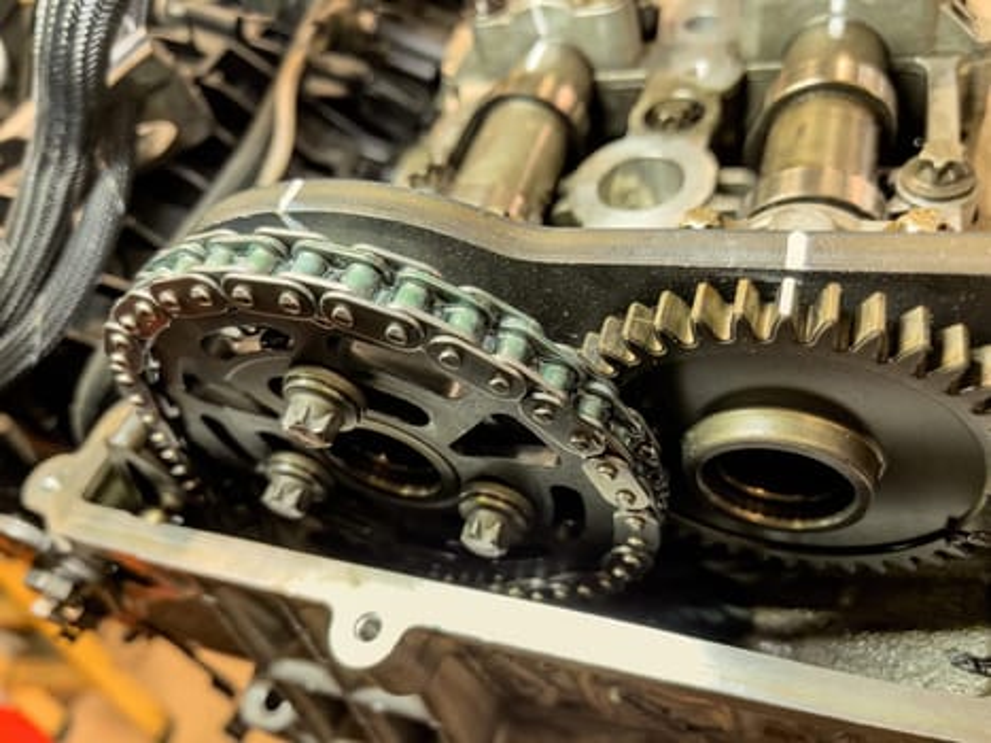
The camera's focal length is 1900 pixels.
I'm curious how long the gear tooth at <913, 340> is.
Approx. 1.1 centimeters.
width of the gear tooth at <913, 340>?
Approx. 0.5 centimeters.
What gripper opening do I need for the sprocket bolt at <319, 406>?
Approx. 1.4 centimeters.
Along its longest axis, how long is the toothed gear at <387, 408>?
Approx. 10.6 centimeters.
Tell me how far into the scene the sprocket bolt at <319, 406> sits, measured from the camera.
Approx. 34.0 centimeters.
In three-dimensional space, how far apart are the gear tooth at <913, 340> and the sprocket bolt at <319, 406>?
Approx. 10.5 centimeters.
